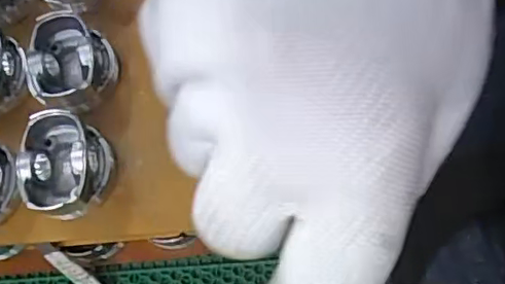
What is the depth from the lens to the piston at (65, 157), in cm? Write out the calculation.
Edges: (65, 110), (65, 219)
True size across the line of sight ≈ 9.2 cm
Size in the image = 219 − 110 = 109 px
Focal length ≈ 570 px
Distance from the camera = focal length × true size ÷ size in the image = 570 × 9.2 ÷ 109 = 48.1 cm
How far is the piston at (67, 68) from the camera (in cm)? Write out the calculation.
Edges: (73, 13), (73, 111)
True size across the line of sight ≈ 9.0 cm
Size in the image = 111 − 13 = 98 px
Distance from the camera = focal length × true size ÷ size in the image = 570 × 9.0 ÷ 98 = 52.3 cm
